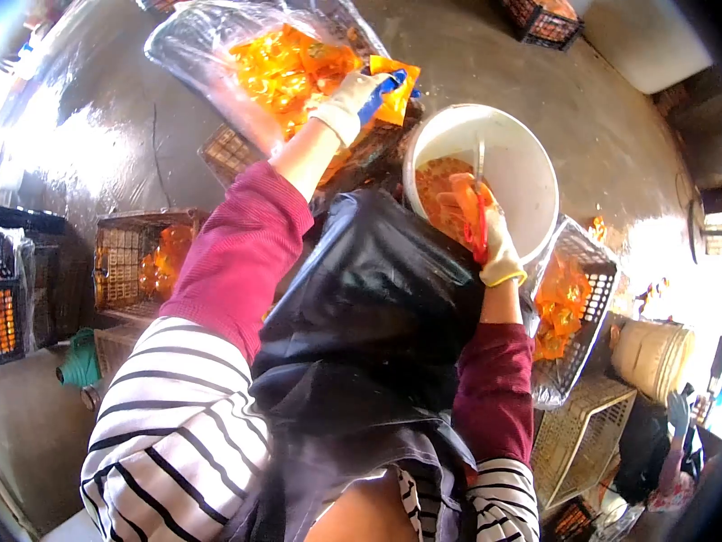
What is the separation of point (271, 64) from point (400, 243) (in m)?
0.452

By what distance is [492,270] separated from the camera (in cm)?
33.7

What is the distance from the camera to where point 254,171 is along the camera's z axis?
0.259 m

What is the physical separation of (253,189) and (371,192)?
0.167 meters

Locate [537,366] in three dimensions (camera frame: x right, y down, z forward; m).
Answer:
(0.573, 0.307, 0.726)

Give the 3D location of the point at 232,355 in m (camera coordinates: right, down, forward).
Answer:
(-0.088, 0.059, 0.171)

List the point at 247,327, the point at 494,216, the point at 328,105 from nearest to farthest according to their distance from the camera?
the point at 247,327
the point at 328,105
the point at 494,216

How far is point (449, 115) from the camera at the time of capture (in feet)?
1.415

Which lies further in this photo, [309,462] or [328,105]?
[328,105]

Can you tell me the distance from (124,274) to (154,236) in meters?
0.180

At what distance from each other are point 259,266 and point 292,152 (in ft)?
0.447

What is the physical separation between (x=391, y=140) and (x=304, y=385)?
48.1cm

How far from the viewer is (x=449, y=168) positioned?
0.685 meters

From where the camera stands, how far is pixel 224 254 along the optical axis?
20.8 cm

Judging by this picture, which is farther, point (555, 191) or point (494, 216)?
point (555, 191)

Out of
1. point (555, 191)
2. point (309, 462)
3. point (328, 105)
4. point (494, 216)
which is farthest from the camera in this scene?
point (555, 191)

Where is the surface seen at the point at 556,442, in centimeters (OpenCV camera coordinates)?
(73.9, 63.4, 69.0)

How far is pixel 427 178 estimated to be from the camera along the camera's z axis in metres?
0.693

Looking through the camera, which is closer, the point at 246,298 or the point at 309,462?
the point at 309,462

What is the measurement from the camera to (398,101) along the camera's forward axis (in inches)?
13.67

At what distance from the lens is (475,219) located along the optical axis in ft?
1.169

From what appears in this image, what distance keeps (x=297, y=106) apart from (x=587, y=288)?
92.5 cm

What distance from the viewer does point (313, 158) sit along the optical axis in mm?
295
